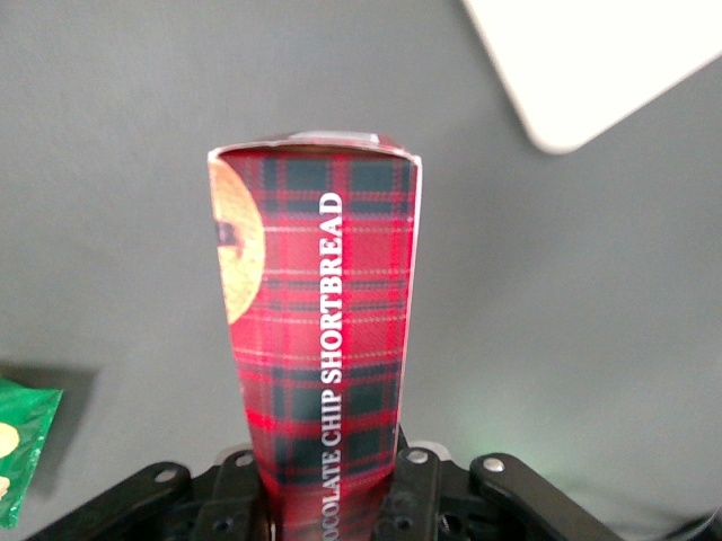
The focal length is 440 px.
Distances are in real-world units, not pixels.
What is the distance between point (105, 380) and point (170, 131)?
0.780ft

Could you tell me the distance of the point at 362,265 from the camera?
0.08 meters

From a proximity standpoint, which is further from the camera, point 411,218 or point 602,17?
point 602,17

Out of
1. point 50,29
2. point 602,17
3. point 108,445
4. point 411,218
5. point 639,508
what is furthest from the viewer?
point 639,508

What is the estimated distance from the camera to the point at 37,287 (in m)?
0.36

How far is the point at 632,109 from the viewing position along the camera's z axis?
1.205 ft

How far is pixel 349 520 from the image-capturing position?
98mm

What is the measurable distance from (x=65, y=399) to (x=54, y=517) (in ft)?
0.49

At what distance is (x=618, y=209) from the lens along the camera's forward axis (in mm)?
401

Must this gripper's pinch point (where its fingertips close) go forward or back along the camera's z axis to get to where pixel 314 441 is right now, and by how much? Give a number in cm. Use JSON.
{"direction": "back", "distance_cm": 7.4}

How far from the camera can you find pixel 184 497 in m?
0.11

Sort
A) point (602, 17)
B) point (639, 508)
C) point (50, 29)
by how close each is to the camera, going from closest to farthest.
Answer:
point (50, 29)
point (602, 17)
point (639, 508)

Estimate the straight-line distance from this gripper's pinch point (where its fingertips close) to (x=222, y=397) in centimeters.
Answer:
29.8

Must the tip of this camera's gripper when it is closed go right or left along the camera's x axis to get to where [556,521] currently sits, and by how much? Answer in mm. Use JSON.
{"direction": "right", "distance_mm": 51}

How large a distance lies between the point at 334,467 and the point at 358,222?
53 millimetres

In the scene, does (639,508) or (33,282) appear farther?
(639,508)

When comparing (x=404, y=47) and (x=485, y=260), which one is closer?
(x=404, y=47)

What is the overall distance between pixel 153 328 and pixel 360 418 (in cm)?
35.4

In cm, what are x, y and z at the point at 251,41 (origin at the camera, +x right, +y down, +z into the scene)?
(-8.3, -17.2, 31.8)

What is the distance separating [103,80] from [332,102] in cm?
16.7

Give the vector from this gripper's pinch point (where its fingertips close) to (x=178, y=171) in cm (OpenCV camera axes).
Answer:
(-13.5, -13.5, 18.2)

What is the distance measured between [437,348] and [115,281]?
0.30 meters

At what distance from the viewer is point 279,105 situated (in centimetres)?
33.6

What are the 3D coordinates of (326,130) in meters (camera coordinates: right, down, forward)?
(-0.030, -0.116, 0.346)

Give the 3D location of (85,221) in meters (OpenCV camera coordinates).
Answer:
(-0.225, -0.044, 0.350)

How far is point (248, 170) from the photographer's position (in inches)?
2.87

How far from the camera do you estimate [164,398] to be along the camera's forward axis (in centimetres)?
41.8
